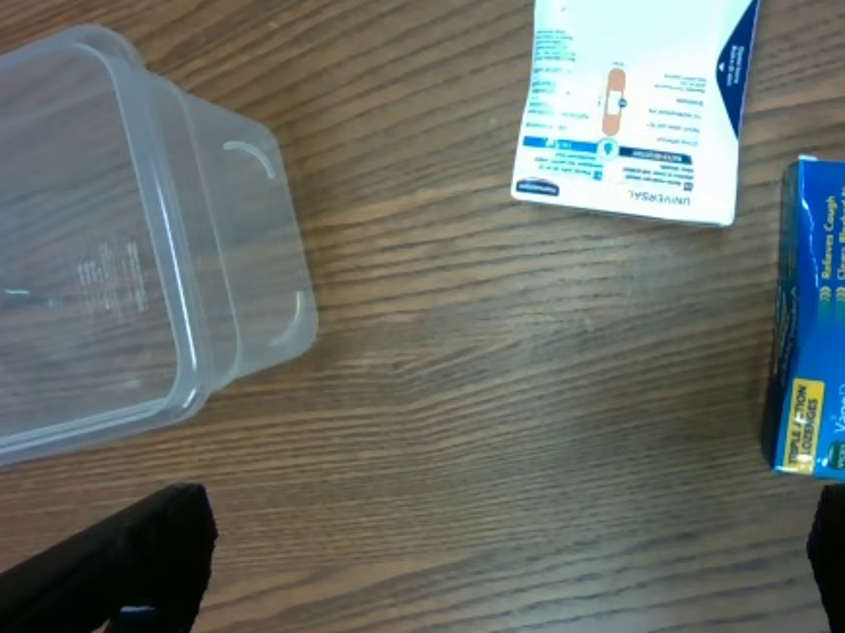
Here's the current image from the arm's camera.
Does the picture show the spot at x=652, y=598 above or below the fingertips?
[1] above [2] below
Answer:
2
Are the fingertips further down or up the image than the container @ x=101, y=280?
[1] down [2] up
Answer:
1
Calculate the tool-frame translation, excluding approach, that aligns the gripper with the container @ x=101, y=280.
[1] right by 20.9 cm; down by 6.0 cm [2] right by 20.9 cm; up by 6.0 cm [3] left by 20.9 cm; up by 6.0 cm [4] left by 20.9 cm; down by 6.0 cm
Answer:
4
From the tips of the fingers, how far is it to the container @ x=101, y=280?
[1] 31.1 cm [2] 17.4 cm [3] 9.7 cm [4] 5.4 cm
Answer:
1
